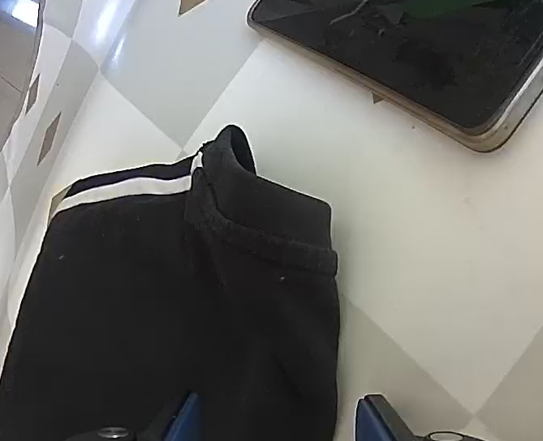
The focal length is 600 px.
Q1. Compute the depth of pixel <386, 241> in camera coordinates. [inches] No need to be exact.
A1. I'd say 7 in.

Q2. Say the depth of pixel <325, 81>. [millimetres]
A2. 237 mm.

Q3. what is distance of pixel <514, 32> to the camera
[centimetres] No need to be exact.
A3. Around 16 cm.

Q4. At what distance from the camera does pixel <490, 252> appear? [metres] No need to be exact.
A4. It's about 0.16 m away.

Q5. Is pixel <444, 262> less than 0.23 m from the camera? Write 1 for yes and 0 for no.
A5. 1

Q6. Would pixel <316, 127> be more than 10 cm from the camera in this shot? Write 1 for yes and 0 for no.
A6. 1

